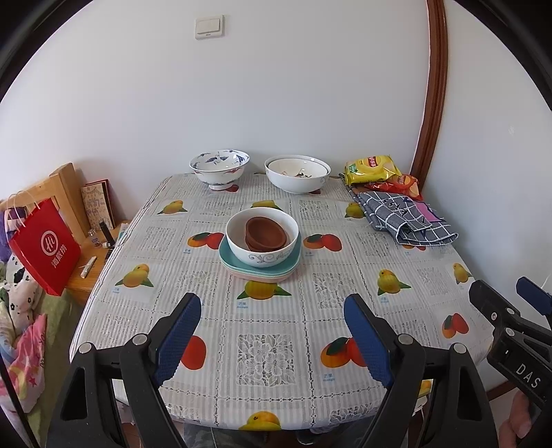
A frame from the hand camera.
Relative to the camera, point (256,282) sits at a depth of 0.359 m.
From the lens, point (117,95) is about 0.466 m away.
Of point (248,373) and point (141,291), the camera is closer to point (248,373).
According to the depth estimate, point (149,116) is 0.545 m from the camera.
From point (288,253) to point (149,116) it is 0.663 m.
